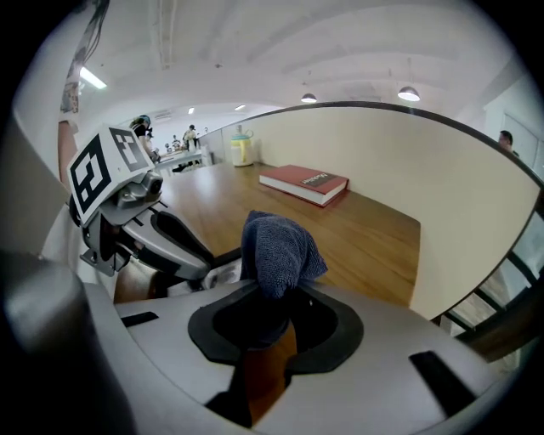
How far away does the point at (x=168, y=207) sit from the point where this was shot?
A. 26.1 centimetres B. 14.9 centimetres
B. 14.9 centimetres

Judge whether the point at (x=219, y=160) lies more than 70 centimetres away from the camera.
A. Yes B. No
A. Yes

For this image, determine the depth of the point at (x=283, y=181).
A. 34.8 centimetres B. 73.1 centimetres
A. 34.8 centimetres

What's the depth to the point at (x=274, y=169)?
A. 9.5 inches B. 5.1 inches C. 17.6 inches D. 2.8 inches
C. 17.6 inches

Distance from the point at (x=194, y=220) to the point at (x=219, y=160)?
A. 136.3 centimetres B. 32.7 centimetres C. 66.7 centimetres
A. 136.3 centimetres

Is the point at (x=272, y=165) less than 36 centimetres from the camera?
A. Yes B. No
B. No

